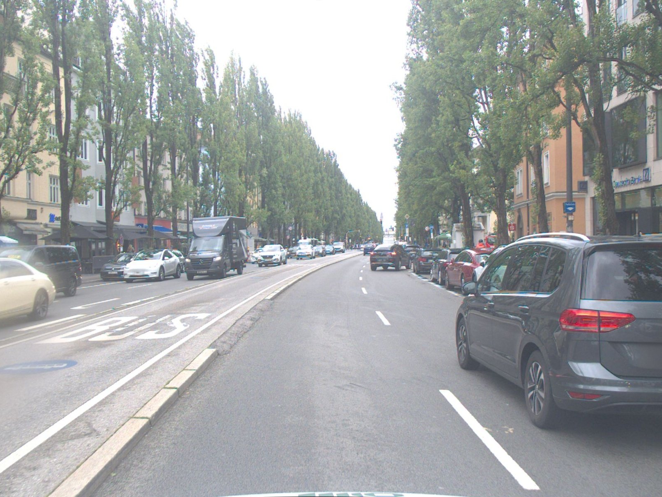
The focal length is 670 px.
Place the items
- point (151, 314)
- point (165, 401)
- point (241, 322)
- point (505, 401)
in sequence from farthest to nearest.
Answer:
1. point (151, 314)
2. point (241, 322)
3. point (505, 401)
4. point (165, 401)

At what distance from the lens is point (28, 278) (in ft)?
51.4

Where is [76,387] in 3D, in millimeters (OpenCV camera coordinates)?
(-2704, 1404, 7043)

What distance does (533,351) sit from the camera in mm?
6004

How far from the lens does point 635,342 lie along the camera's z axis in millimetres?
4862

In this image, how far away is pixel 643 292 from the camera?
501cm

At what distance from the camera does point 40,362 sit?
8757mm

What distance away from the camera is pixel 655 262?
16.2 feet

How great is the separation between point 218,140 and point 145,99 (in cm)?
3039

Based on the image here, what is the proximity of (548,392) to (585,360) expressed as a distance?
2.64 feet

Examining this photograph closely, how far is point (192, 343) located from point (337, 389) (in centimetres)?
356

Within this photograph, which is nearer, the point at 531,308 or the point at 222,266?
the point at 531,308

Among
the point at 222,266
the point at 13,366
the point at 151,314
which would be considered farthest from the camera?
the point at 222,266

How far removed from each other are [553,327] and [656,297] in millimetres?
863

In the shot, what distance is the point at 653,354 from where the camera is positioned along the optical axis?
15.9 ft

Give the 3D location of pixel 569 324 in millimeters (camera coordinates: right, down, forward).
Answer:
(1869, 570, 5293)

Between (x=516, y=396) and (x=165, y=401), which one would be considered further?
(x=516, y=396)

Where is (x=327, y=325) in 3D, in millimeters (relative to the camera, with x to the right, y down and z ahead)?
(-72, 1445, 13180)

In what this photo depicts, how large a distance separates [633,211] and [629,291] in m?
33.9

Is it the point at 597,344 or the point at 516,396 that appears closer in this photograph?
the point at 597,344

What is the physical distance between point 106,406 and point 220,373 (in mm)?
2131

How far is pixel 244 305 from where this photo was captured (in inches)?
665

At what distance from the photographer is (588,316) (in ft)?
16.9
